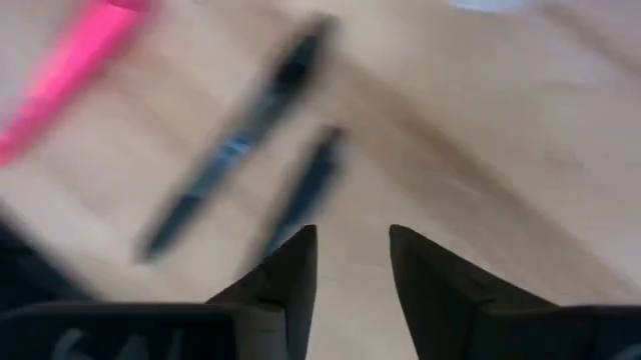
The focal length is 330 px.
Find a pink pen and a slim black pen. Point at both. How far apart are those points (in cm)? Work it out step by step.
Pink pen: pixel (112, 16), depth ~ 12.3 cm
Slim black pen: pixel (285, 86), depth ~ 11.5 cm
Difference in the image plane ~ 7.3 cm
Depth difference = 12.3 - 11.5 = 0.8 cm
Total distance = sqrt(difference in the image plane**2 + depth difference**2) = sqrt(7.3**2 + 0.8**2) = 7.3 cm
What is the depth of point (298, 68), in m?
0.11
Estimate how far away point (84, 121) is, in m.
0.14
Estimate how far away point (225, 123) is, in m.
0.12
